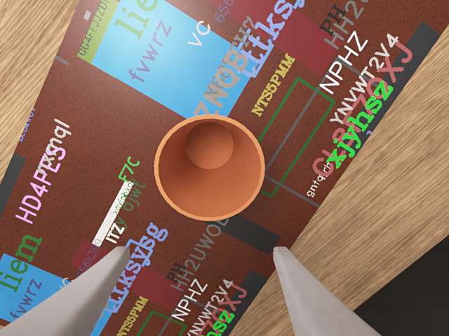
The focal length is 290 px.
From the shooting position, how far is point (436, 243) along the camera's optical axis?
1.230 ft

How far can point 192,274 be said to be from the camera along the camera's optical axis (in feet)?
1.194

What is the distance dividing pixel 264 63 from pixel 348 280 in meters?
0.298

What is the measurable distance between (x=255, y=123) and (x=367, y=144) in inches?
5.29

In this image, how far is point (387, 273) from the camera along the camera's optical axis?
0.383 metres

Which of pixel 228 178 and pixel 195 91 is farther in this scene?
pixel 195 91

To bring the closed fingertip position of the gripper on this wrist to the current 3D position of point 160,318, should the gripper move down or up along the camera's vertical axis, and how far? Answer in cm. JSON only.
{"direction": "down", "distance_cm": 15.6}

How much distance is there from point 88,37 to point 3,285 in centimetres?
31.3

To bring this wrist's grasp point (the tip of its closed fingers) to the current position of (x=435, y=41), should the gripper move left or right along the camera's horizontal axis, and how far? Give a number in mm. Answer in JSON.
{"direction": "right", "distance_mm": 235}

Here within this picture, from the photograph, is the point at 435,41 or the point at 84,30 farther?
the point at 435,41

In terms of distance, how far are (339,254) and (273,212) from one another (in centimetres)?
10.8

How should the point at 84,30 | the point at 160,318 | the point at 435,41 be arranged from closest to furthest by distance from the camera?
the point at 84,30
the point at 435,41
the point at 160,318

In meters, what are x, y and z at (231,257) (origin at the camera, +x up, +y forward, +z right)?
(-0.112, 0.361, 0.009)

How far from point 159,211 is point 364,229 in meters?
0.254

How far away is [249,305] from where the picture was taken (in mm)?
384

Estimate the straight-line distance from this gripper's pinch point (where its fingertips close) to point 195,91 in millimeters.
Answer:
208

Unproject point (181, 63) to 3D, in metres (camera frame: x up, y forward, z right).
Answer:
(0.108, 0.299, -0.044)

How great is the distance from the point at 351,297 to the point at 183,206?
0.295m

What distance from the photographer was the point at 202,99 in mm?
309

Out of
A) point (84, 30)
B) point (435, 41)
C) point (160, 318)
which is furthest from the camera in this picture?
point (160, 318)

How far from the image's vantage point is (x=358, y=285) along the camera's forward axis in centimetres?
38.5

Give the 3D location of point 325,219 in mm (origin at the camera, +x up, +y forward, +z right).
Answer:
(-65, 358, 126)

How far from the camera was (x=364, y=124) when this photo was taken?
1.070 feet

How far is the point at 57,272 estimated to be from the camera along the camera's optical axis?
353 millimetres

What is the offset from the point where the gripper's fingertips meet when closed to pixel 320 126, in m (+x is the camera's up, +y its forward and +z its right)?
(0.088, 0.184, 0.118)

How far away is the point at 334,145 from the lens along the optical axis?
0.331m
